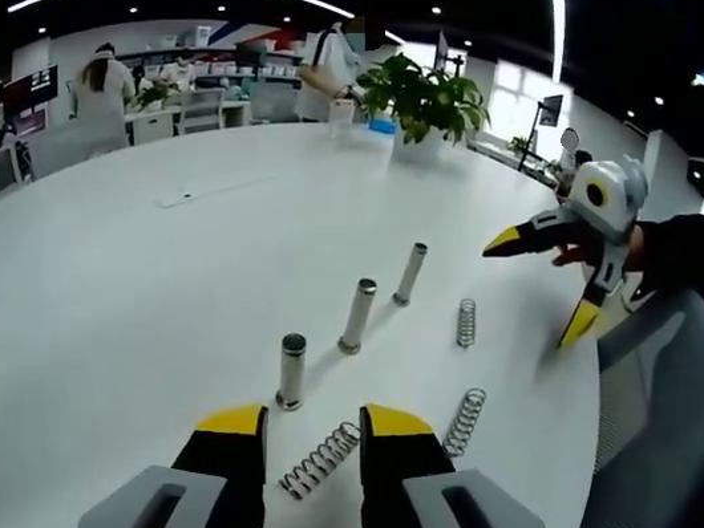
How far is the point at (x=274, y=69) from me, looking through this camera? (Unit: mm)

4072 mm

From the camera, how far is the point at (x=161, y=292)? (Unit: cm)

19.9 cm

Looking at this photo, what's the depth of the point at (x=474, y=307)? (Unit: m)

0.260 m

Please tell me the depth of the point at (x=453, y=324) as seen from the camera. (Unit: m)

0.237 m

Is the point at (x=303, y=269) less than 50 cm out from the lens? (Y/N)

Y

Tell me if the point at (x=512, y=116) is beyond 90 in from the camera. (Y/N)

Y

